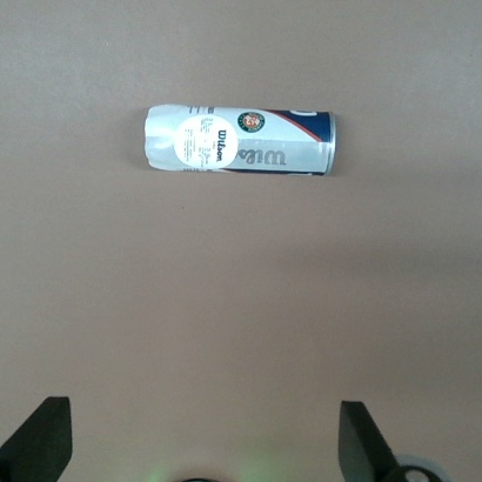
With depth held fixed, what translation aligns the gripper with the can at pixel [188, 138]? Left by 0.042 metres; up by 0.160 metres.
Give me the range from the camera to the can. 0.504 metres.
